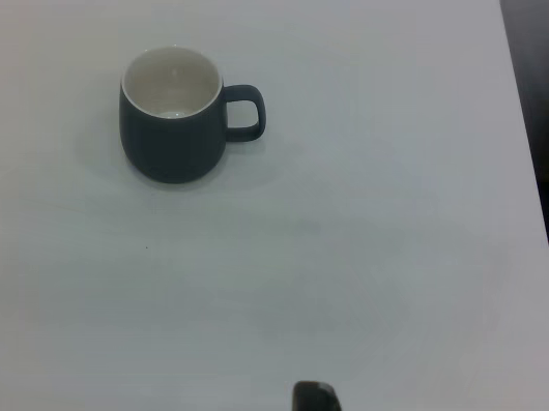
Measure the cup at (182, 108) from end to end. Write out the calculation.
Real span ~ 10.8 cm
Endpoints: (144, 53), (218, 160)
Span in pixels = sqrt((218 - 144)**2 + (160 - 53)**2) = 130 px
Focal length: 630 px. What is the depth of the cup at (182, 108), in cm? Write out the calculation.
Depth = focal length * real span / span in pixels = 630 * 10.8 / 130 = 52.3 cm
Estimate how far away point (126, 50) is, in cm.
63.6
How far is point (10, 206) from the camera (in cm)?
54.5
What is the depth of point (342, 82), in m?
0.617
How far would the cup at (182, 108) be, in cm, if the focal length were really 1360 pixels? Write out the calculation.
Depth = focal length * real span / span in pixels = 1360 * 10.8 / 130 = 113.0 cm
